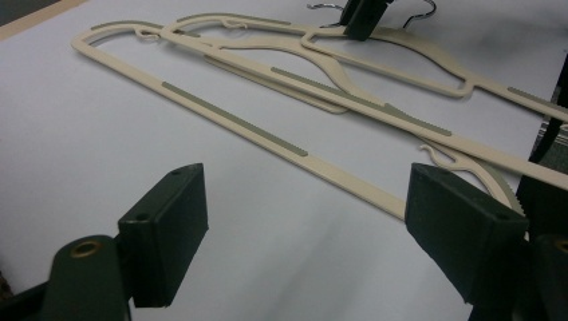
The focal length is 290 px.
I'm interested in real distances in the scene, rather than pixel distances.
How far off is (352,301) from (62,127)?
0.255 meters

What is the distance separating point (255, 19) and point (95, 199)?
24.1 centimetres

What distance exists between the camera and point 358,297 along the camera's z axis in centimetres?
15.0

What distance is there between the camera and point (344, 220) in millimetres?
176

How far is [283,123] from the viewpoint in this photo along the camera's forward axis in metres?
0.226

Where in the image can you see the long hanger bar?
(268,138)

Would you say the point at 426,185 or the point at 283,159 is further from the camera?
the point at 283,159

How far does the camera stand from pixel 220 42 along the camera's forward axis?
0.296 metres

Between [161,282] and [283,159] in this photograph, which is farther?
[283,159]

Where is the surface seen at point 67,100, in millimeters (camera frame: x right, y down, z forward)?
(-191, -52, 255)

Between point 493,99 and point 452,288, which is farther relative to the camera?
point 493,99

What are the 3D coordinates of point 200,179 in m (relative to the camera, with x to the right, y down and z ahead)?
(-0.027, 0.007, 0.094)

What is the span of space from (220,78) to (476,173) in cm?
21.5

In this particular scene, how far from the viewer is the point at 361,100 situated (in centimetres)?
23.4

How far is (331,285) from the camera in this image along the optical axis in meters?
0.154

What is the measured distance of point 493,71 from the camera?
253mm

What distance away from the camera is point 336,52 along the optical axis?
27.5 cm

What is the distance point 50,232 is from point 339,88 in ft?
0.763
